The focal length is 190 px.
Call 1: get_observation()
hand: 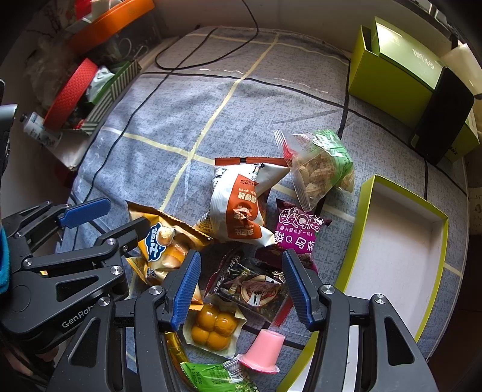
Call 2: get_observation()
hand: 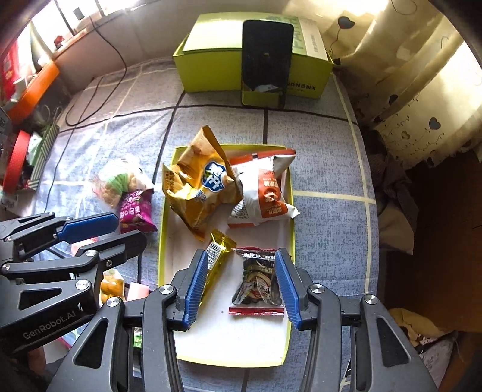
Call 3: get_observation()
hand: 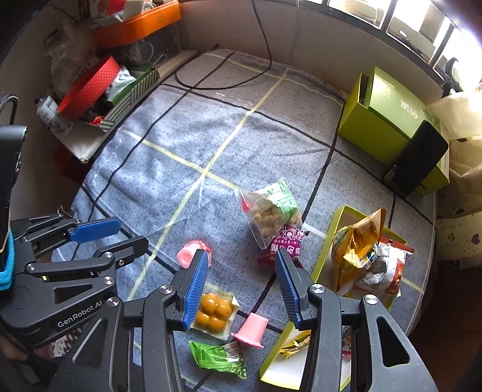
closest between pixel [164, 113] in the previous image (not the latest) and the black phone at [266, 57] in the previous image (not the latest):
the black phone at [266, 57] in the previous image (not the latest)
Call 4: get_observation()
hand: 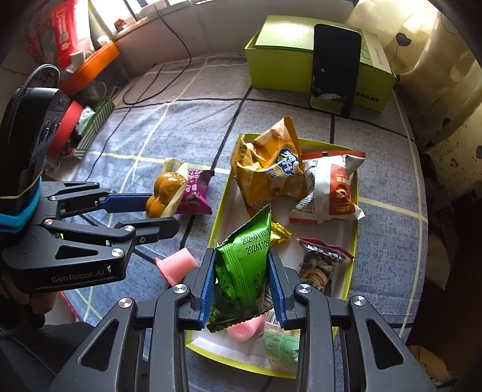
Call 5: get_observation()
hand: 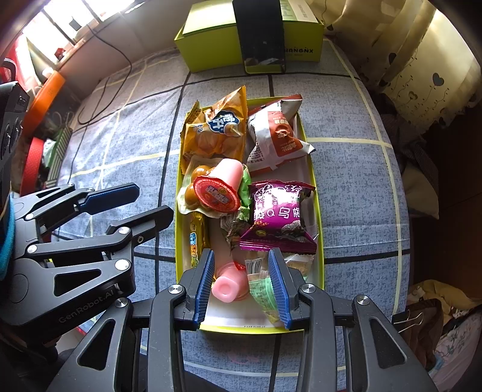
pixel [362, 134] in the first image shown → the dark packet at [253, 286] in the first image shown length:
23.7cm
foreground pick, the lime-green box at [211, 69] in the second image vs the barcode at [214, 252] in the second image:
the barcode
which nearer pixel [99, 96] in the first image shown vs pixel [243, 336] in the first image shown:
pixel [243, 336] in the first image shown
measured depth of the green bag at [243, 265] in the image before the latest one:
10.5cm
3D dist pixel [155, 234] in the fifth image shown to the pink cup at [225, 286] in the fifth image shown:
8.7cm
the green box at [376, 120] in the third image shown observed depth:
23.1cm
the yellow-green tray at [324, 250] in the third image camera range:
23.6cm
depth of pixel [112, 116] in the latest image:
33.2cm
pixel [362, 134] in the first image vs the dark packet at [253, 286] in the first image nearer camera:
the dark packet at [253, 286] in the first image
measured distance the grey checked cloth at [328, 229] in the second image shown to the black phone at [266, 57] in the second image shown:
27.0cm
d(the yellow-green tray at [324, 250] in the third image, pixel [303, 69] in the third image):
45.1cm
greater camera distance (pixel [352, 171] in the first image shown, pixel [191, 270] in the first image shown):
pixel [352, 171] in the first image shown
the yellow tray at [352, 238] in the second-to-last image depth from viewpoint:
17.2cm
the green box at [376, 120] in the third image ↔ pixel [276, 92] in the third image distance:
22.3cm
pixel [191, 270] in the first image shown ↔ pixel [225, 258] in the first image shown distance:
6.6cm
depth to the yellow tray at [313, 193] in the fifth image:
18.5cm
